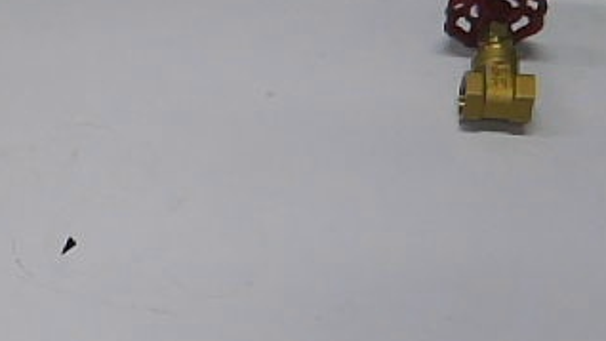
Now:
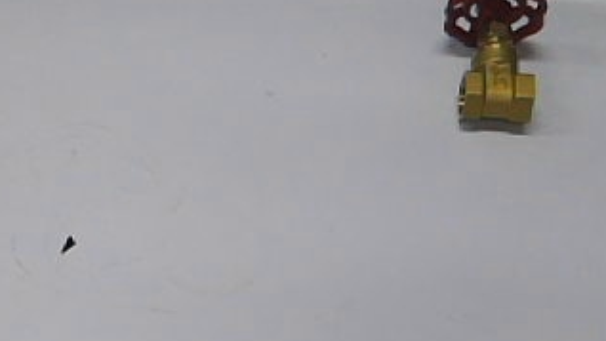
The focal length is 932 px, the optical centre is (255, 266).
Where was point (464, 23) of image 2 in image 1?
[464, 24]
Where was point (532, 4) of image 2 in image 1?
[532, 5]
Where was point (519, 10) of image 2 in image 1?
[519, 10]
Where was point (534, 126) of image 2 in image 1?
[534, 127]
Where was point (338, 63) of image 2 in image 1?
[338, 64]
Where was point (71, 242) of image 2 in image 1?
[72, 243]
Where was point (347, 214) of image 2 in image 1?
[347, 214]
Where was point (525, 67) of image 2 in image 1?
[525, 68]
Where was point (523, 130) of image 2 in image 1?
[523, 131]
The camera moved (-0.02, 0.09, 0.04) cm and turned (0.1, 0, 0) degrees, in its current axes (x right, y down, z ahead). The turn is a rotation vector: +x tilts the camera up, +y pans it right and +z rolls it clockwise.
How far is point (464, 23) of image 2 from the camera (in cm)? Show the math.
Same point in image 1: (464, 24)
Lens distortion: small
Corrected for the turn = (464, 24) rotated by (-0.1, 0, 0) degrees = (464, 26)
Parallax in y = 26 − 23 = 3 px, too small to triangulate
Depth ≈ 51.0 cm
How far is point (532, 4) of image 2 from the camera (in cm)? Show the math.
Same point in image 1: (532, 5)
Lens distortion: small
Corrected for the turn = (532, 5) rotated by (-0.1, 0, 0) degrees = (532, 7)
Parallax in y = 7 − 4 = 3 px, too small to triangulate
Depth ≈ 49.4 cm
